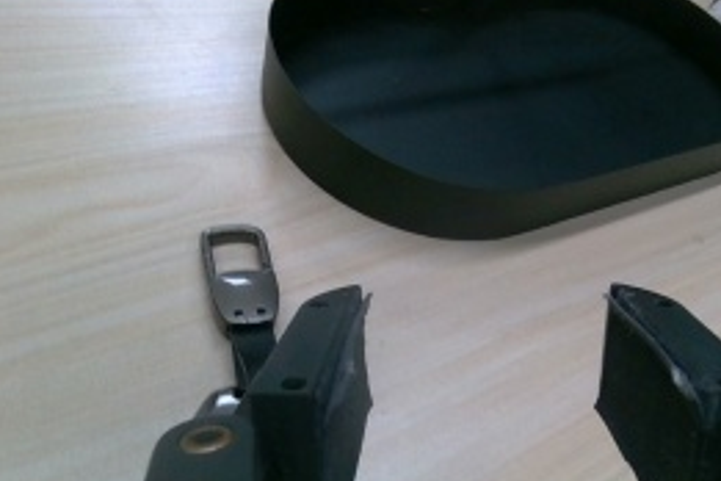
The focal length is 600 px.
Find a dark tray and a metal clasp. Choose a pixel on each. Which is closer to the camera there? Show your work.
Dark tray: at (498, 95), depth ~ 30.1 cm
Metal clasp: at (244, 288), depth ~ 18.6 cm
Depths: 18.6 < 30.1
Closer: metal clasp
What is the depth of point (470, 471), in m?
0.182
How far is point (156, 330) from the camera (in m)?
0.178
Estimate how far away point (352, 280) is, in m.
0.210
